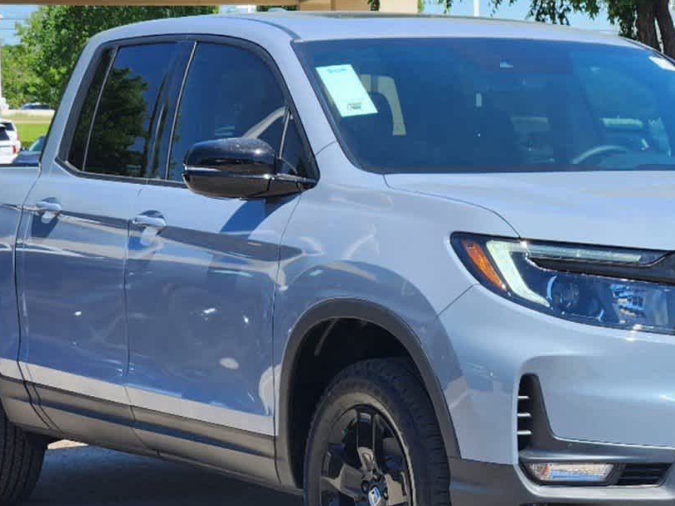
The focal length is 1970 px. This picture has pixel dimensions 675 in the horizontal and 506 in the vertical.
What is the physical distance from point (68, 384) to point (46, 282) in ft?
1.37

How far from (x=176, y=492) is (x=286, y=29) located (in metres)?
2.69

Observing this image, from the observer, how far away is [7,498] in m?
8.27

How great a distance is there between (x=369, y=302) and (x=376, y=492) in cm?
58

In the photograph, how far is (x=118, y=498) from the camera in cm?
870

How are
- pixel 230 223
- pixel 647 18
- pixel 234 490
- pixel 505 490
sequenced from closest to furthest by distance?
pixel 505 490 → pixel 230 223 → pixel 234 490 → pixel 647 18

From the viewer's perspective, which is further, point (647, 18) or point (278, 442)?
point (647, 18)

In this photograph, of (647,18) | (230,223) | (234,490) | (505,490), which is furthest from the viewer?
(647,18)

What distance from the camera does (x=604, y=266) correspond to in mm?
5445

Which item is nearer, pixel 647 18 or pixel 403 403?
pixel 403 403

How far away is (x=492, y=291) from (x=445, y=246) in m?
0.23

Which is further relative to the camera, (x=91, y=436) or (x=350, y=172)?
(x=91, y=436)

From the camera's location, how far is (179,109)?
286 inches

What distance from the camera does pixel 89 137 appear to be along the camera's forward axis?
25.6 ft

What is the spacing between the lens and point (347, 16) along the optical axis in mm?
7248

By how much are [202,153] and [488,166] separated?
0.92 metres

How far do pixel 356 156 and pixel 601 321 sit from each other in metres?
1.24

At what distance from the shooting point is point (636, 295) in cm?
545

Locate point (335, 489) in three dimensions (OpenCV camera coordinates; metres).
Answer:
(-0.01, 0.73, 6.11)

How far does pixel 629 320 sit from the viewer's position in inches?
214

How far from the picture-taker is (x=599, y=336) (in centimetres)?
538

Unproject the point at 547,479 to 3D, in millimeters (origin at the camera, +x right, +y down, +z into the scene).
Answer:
(582, 630, 5440)

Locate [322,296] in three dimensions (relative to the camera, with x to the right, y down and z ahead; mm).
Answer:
(-44, 133, 6072)
